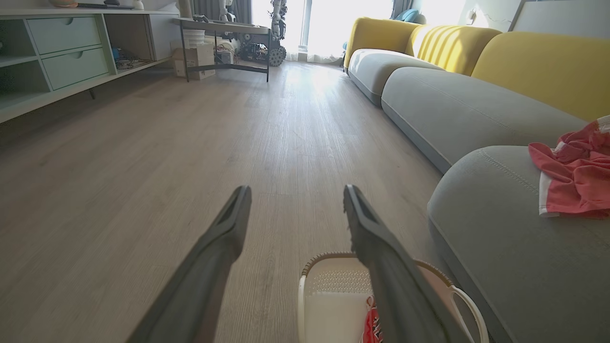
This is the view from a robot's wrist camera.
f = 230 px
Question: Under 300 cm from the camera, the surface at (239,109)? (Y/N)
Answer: Y

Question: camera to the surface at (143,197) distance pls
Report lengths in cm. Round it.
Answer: Looks like 80 cm.

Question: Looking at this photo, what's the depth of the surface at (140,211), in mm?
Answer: Approximately 738 mm.

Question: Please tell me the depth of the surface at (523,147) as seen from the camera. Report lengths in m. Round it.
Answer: Roughly 0.55 m.

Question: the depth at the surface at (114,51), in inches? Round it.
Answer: Close to 62 in.

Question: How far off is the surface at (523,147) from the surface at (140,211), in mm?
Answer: Around 1093 mm.

